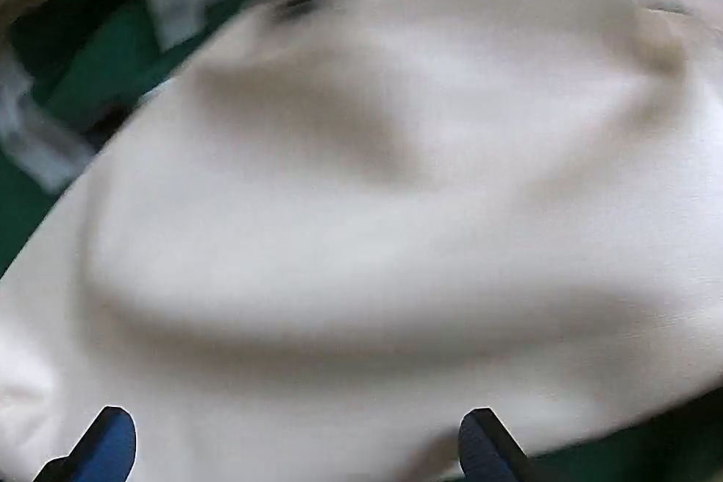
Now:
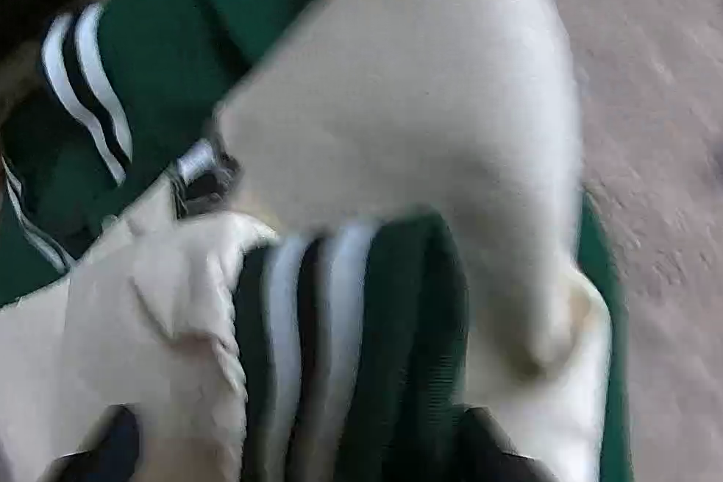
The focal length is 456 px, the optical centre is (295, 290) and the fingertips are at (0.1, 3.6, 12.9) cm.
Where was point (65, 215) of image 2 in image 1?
[88, 104]
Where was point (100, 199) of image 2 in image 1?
[145, 71]
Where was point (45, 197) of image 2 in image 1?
[60, 89]
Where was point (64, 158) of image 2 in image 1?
[94, 43]
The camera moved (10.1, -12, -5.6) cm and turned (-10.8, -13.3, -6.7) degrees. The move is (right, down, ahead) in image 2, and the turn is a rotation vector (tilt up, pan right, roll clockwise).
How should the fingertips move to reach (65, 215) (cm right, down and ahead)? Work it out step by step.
Match in image 1: (88, 104)
Lens distortion: too large to triangulate
Depth by eye ~ 27.9 cm
Right of the camera ~ -15.7 cm
Down from the camera ~ -5.1 cm
From the fingertips = (right, down, depth) - fingertips = (-15.7, -5.1, 27.9) - (0.1, 3.6, 12.9) = (-15.8, -8.7, 15.0) cm
If I closed now, would that point be between the fingertips? no
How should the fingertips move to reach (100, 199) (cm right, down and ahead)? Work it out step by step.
Match in image 1: (145, 71)
Lens distortion: too large to triangulate
Depth by eye ~ 25.3 cm
Right of the camera ~ -11.7 cm
Down from the camera ~ -5.5 cm
From the fingertips = (right, down, depth) - fingertips = (-11.7, -5.5, 25.3) - (0.1, 3.6, 12.9) = (-11.8, -9.1, 12.4) cm
If I closed now, would that point be between the fingertips? no
